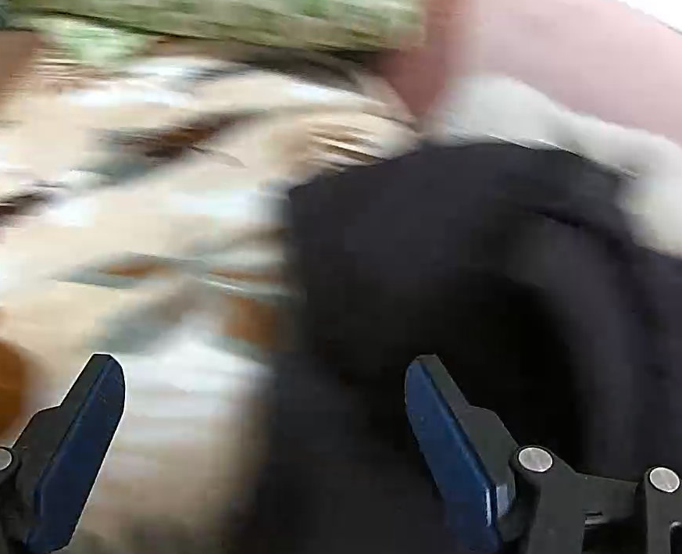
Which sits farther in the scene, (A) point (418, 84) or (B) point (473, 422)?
(A) point (418, 84)

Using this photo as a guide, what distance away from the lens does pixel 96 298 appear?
254 mm

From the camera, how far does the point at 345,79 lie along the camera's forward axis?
1.734 ft

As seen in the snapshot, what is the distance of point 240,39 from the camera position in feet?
1.520

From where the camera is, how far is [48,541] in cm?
5.8

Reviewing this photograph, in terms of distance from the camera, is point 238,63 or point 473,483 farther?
point 238,63

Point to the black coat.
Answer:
[544,309]

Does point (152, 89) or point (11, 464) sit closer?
point (11, 464)

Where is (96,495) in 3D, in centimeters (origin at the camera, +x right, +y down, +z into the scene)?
(-10.7, 10.3, 18.3)

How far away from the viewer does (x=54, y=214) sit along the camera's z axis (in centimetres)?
30.8

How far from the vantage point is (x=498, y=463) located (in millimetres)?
79

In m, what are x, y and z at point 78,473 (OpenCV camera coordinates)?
(-0.048, 0.038, 0.075)

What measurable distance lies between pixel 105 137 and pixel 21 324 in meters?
0.232

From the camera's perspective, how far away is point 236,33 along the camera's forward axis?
450 mm

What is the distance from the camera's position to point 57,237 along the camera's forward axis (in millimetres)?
295

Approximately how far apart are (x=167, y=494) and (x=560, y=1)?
2.197 feet

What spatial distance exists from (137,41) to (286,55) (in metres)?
0.171

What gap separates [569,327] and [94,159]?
370 mm
